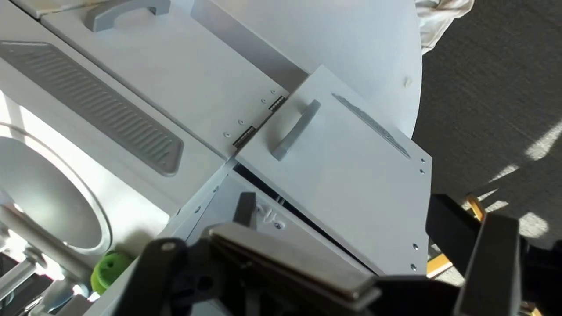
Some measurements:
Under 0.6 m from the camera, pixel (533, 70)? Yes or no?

no

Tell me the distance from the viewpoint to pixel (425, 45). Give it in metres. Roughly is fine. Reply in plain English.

Relative to the camera, pixel (425, 45) sits at a depth of 1.17 m.

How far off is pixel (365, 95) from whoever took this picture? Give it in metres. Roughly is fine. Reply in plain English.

The distance from the camera to pixel (365, 95) is 0.61 m.

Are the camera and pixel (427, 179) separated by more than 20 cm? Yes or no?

yes

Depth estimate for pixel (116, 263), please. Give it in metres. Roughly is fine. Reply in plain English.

The range from the camera to pixel (116, 263) is 0.32 m.

